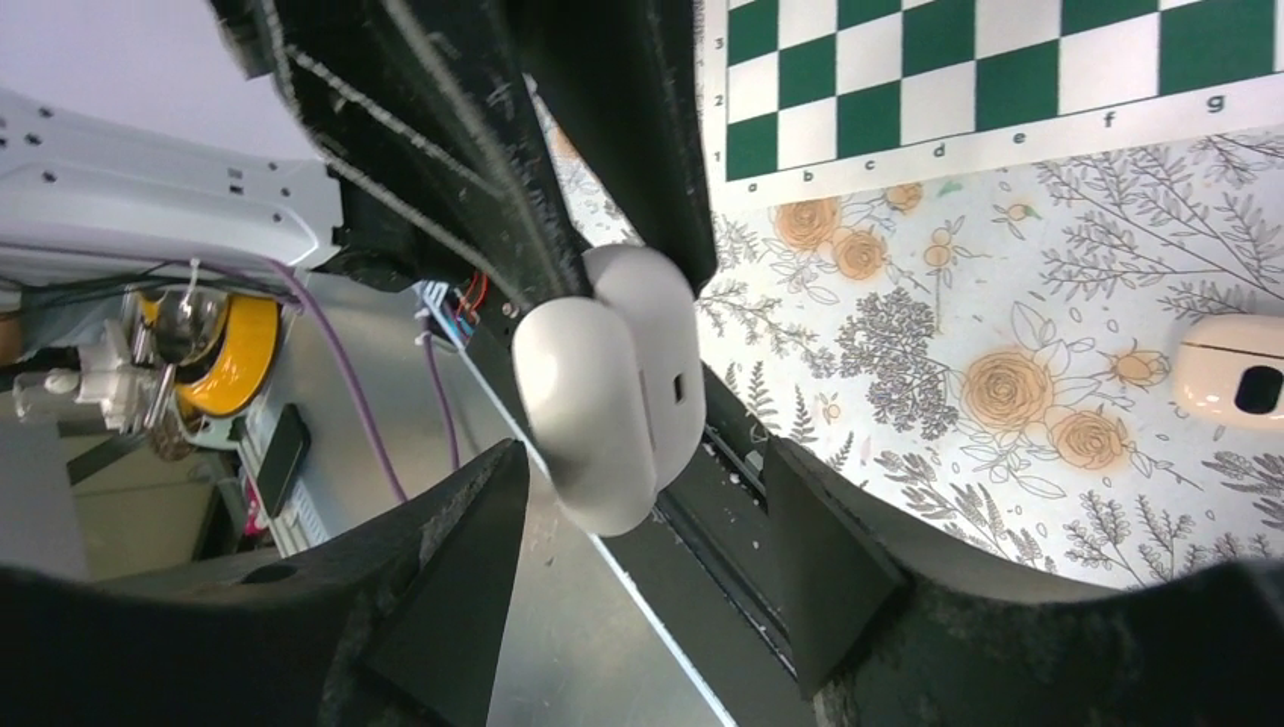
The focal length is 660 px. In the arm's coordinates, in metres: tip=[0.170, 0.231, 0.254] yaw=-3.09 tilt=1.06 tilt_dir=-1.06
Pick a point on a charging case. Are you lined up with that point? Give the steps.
Charging case: pixel (607, 370)
Going straight down, the gripper lands at: (644, 451)
Offset right in the picture: about 0.011 m, after correcting for the viewing angle (in raw pixels, the point is left of the landing spot)
Offset up in the picture: about 0.018 m
Picture right, in the arm's axes = (cos(yaw), sin(yaw)) = (cos(-3.09), sin(-3.09)) = (-0.999, -0.052)
Picture up, in the arm's axes = (-sin(yaw), cos(yaw)) = (0.052, -0.999)
Move = offset right * picture right + offset up * picture up = 0.011 * (-0.999, -0.052) + 0.018 * (0.052, -0.999) = (-0.010, -0.019) m
New position = tip + move = (0.170, 0.231) + (-0.010, -0.019) = (0.160, 0.212) m
Distance to move = sqrt((-0.010)^2 + (-0.019)^2) = 0.021 m
Lined up (within 0.02 m)? 0.021 >= 0.02, so no
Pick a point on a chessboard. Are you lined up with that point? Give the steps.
Chessboard: pixel (871, 94)
Going straight down, the gripper lands at: (644, 451)
Offset right in the picture: about -0.035 m, after correcting for the viewing angle (in raw pixels, the point is right of the landing spot)
Offset up in the picture: about 0.176 m
Picture right, in the arm's axes = (cos(yaw), sin(yaw)) = (cos(-3.09), sin(-3.09)) = (-0.999, -0.052)
Picture up, in the arm's axes = (-sin(yaw), cos(yaw)) = (0.052, -0.999)
Move = offset right * picture right + offset up * picture up = -0.035 * (-0.999, -0.052) + 0.176 * (0.052, -0.999) = (0.044, -0.174) m
New position = tip + move = (0.170, 0.231) + (0.044, -0.174) = (0.214, 0.057) m
Distance to move = sqrt(0.044^2 + (-0.174)^2) = 0.179 m
Lined up (within 0.02 m)? 0.179 >= 0.02, so no
